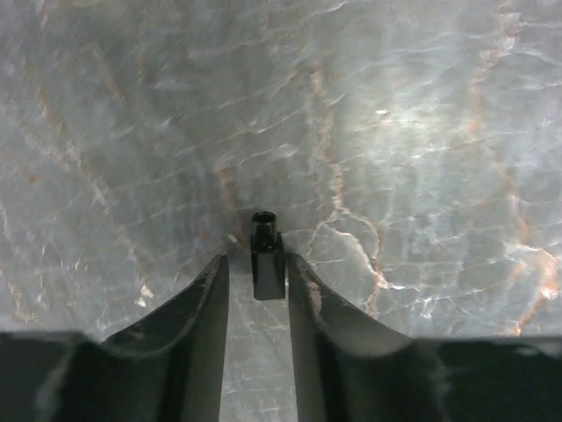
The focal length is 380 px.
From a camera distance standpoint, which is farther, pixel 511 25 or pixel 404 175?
pixel 404 175

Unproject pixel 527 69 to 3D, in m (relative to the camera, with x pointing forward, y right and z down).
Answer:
(0.114, 0.072, -0.041)

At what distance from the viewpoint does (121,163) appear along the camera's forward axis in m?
0.133

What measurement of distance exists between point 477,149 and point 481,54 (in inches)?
1.17

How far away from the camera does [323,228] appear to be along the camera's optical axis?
14.4cm

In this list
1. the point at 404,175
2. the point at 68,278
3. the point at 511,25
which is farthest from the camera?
the point at 68,278

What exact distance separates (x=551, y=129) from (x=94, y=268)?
176 mm

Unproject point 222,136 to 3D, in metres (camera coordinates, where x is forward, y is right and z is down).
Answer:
(0.127, -0.020, -0.025)

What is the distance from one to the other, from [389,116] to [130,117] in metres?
0.085

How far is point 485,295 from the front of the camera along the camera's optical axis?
6.18 inches

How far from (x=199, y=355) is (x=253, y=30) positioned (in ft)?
0.295

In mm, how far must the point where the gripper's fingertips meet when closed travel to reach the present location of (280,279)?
13

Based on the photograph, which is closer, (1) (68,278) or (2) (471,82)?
(2) (471,82)

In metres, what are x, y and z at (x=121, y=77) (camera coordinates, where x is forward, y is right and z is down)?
(0.118, -0.051, -0.042)

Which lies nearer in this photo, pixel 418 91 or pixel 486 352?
pixel 486 352

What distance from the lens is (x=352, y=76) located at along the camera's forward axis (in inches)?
4.59

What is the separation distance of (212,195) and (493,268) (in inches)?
4.39

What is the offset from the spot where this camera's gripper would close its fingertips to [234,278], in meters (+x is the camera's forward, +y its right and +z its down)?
(0.008, -0.010, 0.009)

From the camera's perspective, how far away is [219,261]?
0.128m

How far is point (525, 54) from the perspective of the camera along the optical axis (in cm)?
11.2

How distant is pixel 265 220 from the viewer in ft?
0.461

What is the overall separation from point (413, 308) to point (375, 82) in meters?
0.095

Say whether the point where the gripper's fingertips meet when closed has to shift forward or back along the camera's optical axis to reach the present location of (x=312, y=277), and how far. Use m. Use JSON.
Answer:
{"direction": "back", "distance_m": 0.036}

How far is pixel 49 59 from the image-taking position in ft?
0.381

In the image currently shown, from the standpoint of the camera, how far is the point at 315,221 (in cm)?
14.2

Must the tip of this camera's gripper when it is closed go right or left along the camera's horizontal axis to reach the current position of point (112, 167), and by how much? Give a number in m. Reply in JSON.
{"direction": "left", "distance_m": 0.052}

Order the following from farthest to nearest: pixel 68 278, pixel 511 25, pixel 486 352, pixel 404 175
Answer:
pixel 68 278
pixel 404 175
pixel 511 25
pixel 486 352
